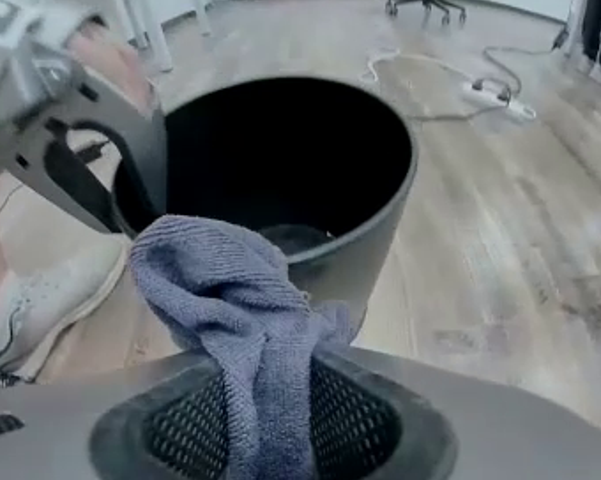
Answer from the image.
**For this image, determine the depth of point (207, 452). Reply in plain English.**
The camera sees point (207, 452) at a depth of 7.4cm.

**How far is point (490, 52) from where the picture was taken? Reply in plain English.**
Measured from the camera, point (490, 52) is 105.6cm away.

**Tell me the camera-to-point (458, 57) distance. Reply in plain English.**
The distance between the lens and point (458, 57) is 97.0cm.

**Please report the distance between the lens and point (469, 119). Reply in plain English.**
The distance from the camera to point (469, 119) is 64.6cm.

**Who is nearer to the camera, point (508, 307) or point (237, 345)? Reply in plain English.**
Between point (508, 307) and point (237, 345), the lens is nearest to point (237, 345).

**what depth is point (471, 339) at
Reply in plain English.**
From the lens, point (471, 339) is about 32.7cm away.

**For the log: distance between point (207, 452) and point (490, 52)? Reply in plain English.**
The segment joining point (207, 452) and point (490, 52) has a length of 176.5cm.

